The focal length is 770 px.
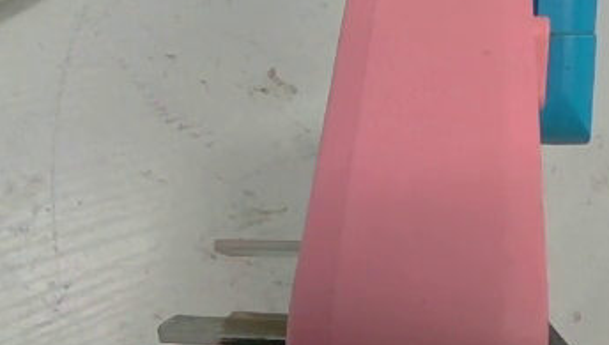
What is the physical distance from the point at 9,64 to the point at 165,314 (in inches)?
4.46

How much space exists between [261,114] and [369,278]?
0.260 metres

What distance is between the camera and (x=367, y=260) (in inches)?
3.75

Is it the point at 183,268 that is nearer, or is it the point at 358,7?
the point at 358,7

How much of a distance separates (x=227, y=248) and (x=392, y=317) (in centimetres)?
24.4

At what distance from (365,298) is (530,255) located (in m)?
0.021

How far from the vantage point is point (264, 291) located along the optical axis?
33.2 centimetres

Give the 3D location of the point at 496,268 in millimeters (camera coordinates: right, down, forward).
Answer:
(24, 12, 92)

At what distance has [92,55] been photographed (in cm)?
33.7

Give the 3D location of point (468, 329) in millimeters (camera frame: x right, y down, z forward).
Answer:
(20, 19, 90)

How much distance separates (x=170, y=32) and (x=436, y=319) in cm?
27.7

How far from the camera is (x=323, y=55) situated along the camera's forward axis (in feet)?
1.201

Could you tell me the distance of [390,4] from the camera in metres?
0.120

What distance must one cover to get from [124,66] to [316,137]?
0.084 meters

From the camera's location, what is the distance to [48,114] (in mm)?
327

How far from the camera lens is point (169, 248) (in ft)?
1.070

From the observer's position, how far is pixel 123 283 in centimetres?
31.8

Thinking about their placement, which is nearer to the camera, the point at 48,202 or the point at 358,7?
the point at 358,7

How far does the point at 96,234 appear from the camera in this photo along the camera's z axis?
320 millimetres

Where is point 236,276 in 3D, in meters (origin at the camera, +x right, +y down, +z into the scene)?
(-0.027, 0.044, 0.330)
